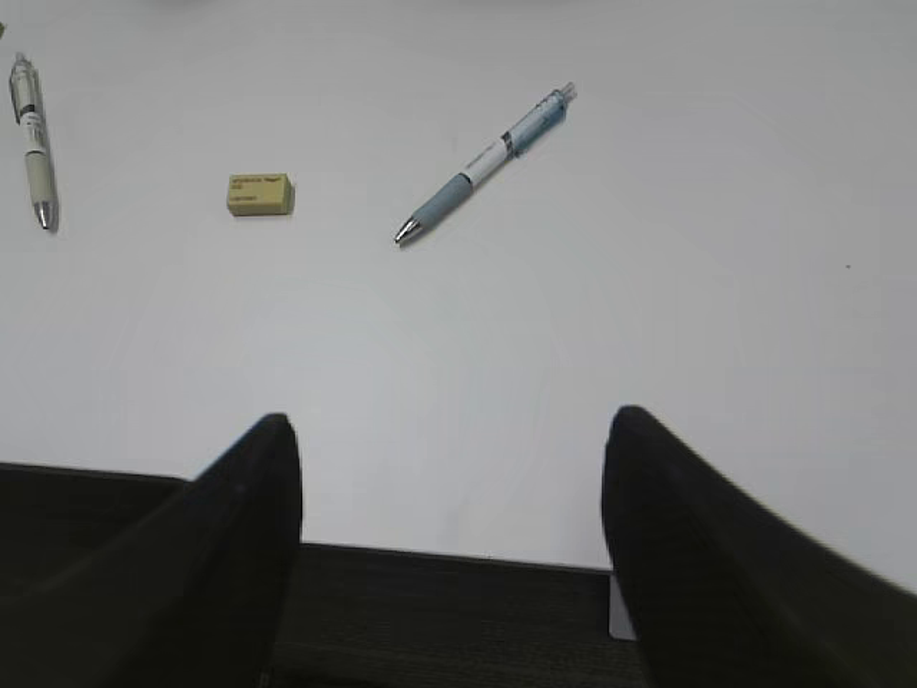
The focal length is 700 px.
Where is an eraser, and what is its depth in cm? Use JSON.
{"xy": [255, 194], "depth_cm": 38.7}
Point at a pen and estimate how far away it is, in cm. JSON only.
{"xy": [549, 113], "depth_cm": 40.4}
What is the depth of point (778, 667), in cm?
6.2
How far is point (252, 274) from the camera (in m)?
0.38
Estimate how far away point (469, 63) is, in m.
0.43
